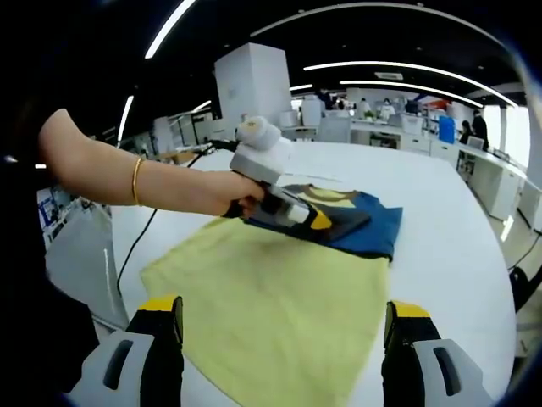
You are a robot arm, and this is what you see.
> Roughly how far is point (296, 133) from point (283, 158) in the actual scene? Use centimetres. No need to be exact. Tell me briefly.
Going straight from point (296, 133) to point (283, 158) covers 308 cm.
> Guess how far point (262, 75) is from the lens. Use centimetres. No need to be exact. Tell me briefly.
Point (262, 75) sits 236 cm from the camera.
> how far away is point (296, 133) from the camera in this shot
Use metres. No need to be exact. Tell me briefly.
Measured from the camera, point (296, 133) is 2.93 m away.
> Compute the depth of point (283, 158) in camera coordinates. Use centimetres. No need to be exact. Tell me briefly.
From the lens, point (283, 158) is about 21 cm away.
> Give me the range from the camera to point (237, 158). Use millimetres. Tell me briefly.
Looking through the camera, point (237, 158) is about 202 mm away.
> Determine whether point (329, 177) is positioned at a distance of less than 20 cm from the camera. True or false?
false
